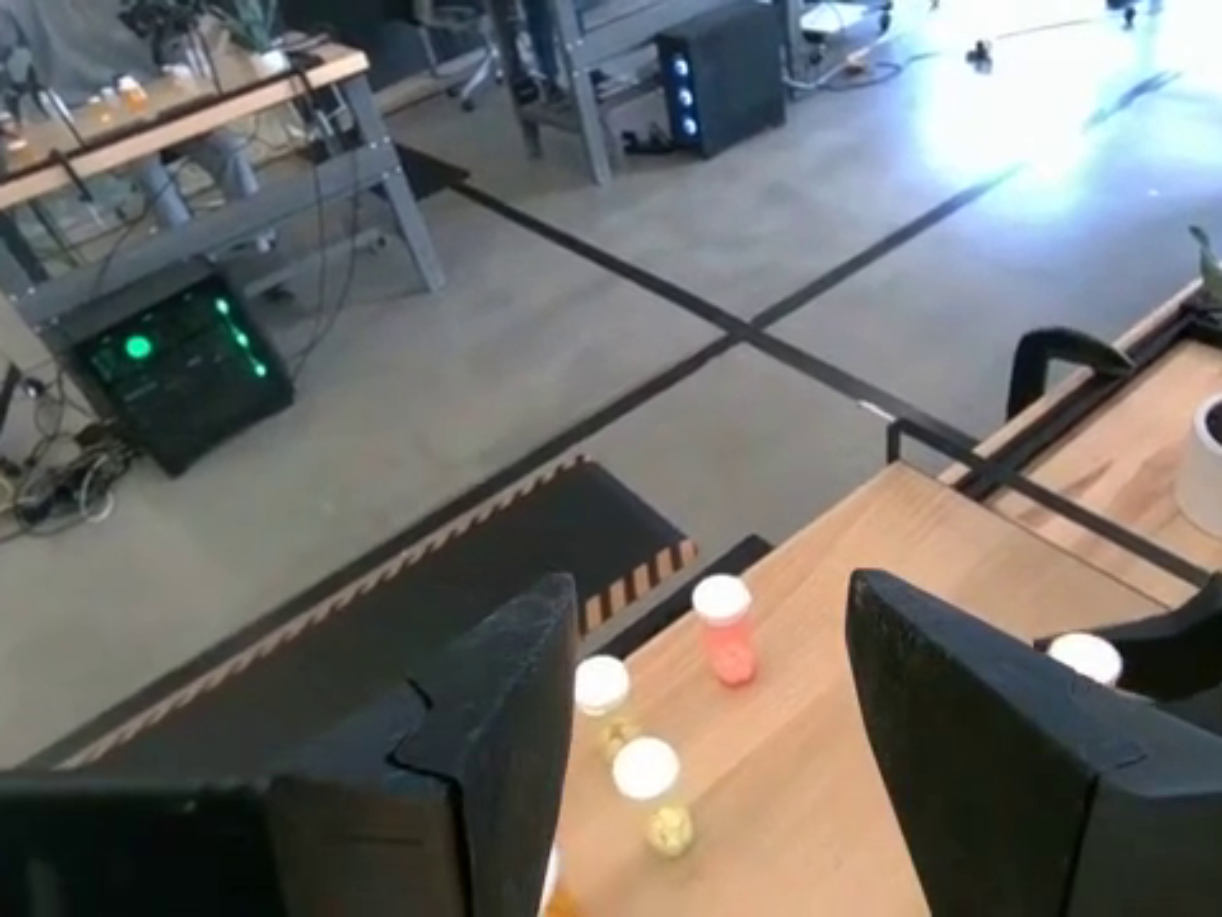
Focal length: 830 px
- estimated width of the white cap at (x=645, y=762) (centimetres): 3
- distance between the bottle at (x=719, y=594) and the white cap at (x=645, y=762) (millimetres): 93
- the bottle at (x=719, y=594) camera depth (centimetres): 40
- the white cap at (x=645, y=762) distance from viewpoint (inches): 13
